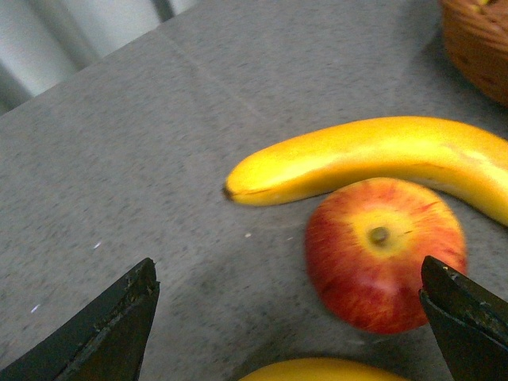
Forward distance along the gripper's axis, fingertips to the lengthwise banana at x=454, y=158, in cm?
8.5
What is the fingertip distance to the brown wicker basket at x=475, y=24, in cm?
20.6
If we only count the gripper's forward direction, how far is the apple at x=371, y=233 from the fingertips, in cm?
2.9
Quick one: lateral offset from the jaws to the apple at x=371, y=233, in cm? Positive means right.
4.0
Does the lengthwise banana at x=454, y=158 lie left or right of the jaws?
right
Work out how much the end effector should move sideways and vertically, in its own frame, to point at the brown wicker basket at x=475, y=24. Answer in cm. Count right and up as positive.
13.0, 6.4
